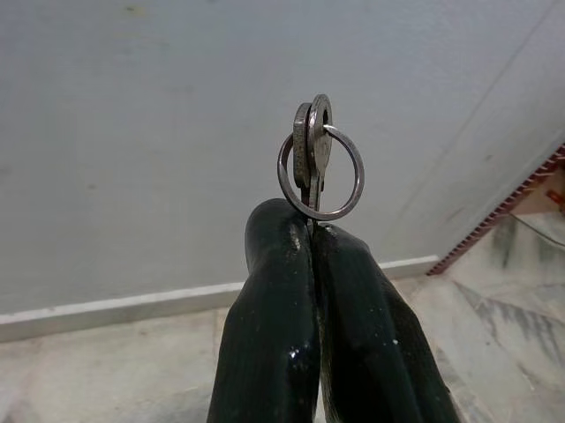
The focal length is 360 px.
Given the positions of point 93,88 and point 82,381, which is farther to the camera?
point 82,381

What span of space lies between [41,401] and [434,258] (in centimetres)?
98.7

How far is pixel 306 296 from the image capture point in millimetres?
63

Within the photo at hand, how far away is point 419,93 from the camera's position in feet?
1.740

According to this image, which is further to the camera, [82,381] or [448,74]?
[82,381]

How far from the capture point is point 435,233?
92.2 centimetres

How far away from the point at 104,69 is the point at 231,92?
139 millimetres

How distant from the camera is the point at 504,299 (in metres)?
1.099

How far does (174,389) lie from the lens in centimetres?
71.9

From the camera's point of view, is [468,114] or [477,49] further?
[468,114]

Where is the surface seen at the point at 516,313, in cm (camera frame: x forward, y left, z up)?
(107.5, -72.0, -31.1)

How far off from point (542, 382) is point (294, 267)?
47.20 inches

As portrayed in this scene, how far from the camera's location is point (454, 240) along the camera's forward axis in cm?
98.9

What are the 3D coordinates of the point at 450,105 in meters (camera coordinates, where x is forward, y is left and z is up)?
(0.571, -0.275, 0.176)

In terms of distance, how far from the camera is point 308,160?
0.282 ft

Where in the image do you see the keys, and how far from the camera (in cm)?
(313, 158), 8.5 cm

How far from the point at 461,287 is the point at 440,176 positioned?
51.0 cm

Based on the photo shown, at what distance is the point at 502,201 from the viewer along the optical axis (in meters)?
0.898
